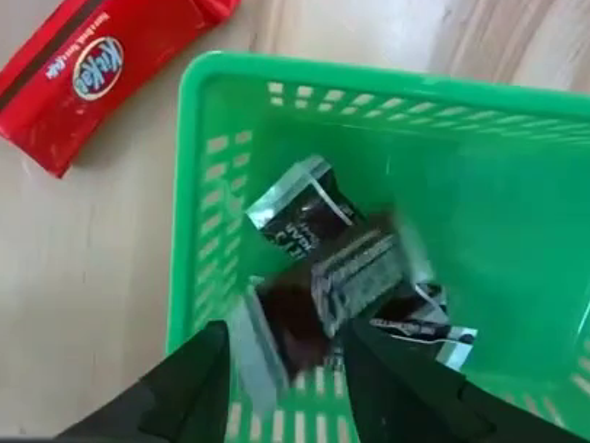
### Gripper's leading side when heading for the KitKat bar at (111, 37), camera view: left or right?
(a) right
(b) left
b

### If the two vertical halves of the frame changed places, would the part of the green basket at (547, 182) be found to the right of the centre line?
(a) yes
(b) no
b

